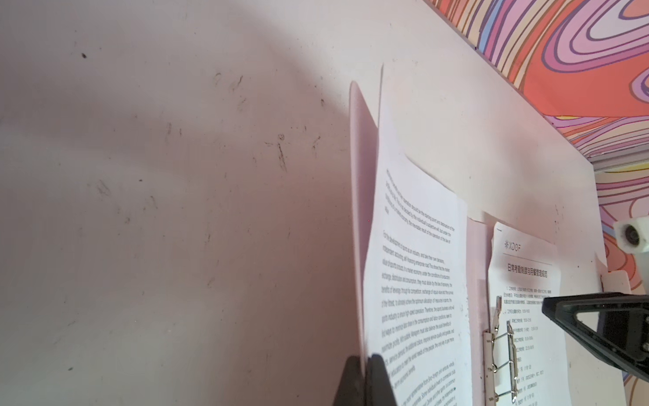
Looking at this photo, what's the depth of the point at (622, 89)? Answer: 46.0 centimeters
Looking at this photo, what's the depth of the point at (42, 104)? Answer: 13.3 centimeters
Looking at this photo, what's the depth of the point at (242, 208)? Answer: 17.0 centimeters
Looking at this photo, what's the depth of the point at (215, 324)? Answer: 15.3 centimeters
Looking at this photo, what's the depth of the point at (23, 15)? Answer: 13.5 centimeters
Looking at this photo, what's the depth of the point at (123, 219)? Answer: 14.1 centimeters
